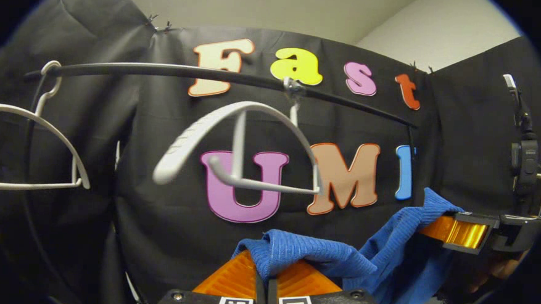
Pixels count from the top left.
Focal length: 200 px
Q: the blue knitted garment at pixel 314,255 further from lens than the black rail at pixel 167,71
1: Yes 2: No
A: 2
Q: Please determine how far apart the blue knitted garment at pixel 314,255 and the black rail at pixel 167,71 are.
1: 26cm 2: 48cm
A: 1
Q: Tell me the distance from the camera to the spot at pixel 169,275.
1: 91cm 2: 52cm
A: 2
